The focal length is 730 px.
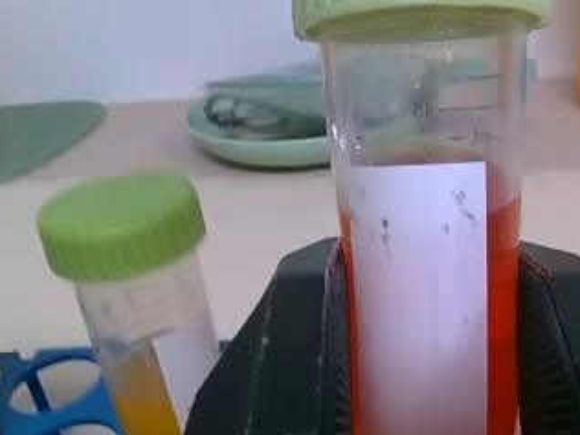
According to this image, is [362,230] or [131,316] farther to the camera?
[131,316]

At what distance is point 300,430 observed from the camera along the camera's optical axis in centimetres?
6.5

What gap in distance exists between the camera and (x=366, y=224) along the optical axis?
0.09 m

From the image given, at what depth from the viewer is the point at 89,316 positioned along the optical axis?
160 millimetres

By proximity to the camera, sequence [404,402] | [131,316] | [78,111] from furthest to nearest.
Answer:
[78,111]
[131,316]
[404,402]

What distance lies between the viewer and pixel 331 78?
9.3 centimetres

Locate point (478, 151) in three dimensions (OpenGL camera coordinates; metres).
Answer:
(0.023, 0.008, -0.086)

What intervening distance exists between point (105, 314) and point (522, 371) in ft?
0.32

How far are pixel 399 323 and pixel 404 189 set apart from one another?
0.054 ft

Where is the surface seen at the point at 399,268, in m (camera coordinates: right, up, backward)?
(0.013, -0.006, -0.087)

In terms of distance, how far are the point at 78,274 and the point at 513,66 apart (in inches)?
3.99

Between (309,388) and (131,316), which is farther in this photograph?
(131,316)

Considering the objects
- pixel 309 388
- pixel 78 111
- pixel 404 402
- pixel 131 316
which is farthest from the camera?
pixel 78 111

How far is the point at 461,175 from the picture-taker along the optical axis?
0.279 ft

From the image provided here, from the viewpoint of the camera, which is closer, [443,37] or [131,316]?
[443,37]

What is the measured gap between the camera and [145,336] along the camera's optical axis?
0.538 feet

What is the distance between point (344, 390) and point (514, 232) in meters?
0.03

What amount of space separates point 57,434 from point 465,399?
156 millimetres

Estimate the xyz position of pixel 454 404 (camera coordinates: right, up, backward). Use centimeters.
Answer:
(2.1, -2.4, -8.9)

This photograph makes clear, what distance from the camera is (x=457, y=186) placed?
0.279ft

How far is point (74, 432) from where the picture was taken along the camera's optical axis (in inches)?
8.50

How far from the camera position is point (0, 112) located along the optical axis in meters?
0.71
